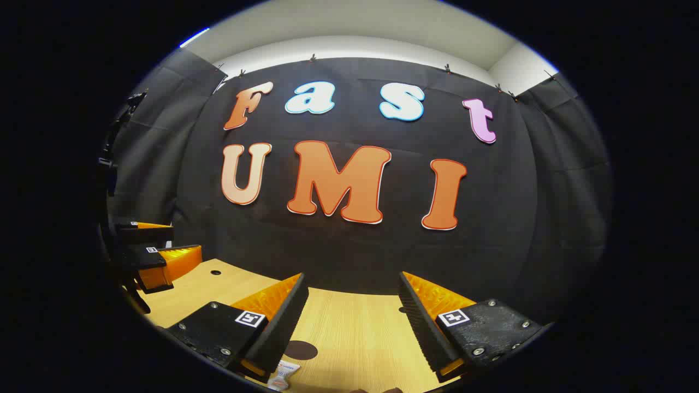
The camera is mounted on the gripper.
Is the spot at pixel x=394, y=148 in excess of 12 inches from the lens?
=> Yes
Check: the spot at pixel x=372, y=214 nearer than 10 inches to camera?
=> No
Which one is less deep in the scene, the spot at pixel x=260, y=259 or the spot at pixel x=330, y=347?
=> spot at pixel x=330, y=347
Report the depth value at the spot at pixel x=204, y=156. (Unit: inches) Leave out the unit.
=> 26.7
